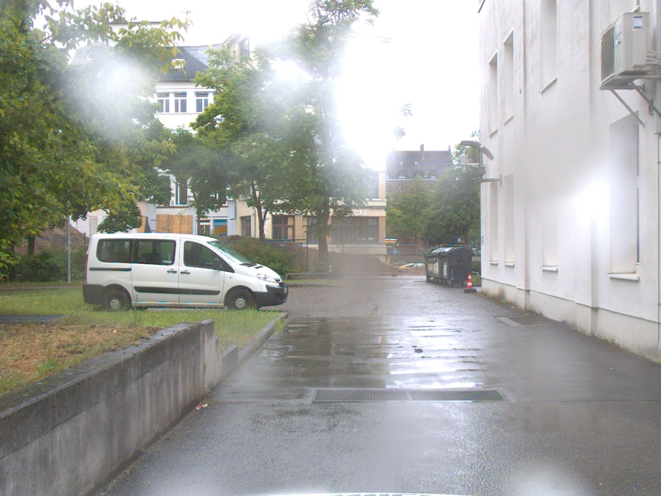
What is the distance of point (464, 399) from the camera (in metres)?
7.11

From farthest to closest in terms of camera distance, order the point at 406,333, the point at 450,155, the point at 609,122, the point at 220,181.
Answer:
the point at 450,155, the point at 220,181, the point at 406,333, the point at 609,122

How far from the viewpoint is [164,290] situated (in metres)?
16.0

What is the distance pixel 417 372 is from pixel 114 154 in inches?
213

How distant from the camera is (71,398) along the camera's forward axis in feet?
12.7

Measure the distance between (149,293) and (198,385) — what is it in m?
9.60

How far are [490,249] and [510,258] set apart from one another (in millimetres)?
2095

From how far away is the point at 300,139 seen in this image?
3079 cm

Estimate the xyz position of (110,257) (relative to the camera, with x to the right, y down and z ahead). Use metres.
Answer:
(-5.26, 0.21, 16.16)

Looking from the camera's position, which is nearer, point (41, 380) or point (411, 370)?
point (41, 380)

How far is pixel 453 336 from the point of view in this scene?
1180 centimetres

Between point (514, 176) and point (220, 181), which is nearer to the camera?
point (514, 176)

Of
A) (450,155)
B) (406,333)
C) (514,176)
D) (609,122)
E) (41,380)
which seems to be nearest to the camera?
(41,380)

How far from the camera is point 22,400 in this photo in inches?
149

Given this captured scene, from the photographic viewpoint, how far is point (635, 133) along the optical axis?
1042 cm

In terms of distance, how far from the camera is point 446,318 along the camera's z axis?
14.3 m

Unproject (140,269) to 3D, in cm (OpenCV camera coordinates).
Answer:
(-451, 48, 1601)

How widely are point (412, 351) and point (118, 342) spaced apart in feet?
19.0

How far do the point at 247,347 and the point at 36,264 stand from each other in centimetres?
2285

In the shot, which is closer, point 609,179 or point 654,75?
point 654,75

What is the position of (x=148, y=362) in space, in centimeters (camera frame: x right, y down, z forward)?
(-141, 84, 523)

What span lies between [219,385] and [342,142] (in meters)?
25.5

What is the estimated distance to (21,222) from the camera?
7.86 metres
